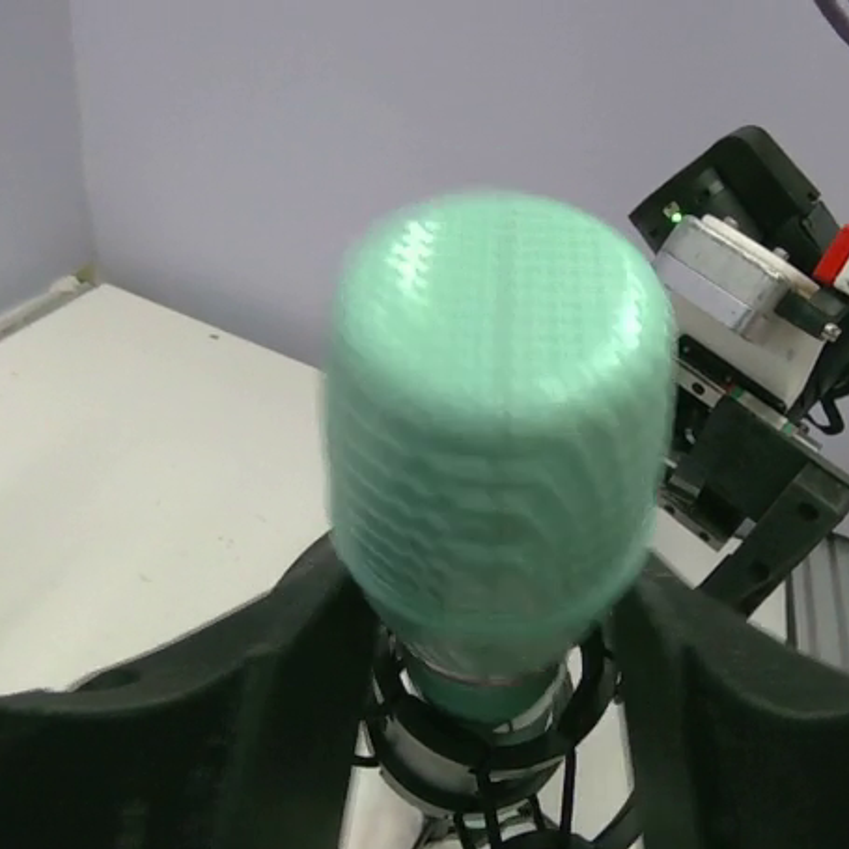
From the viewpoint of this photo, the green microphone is 3 inches away.
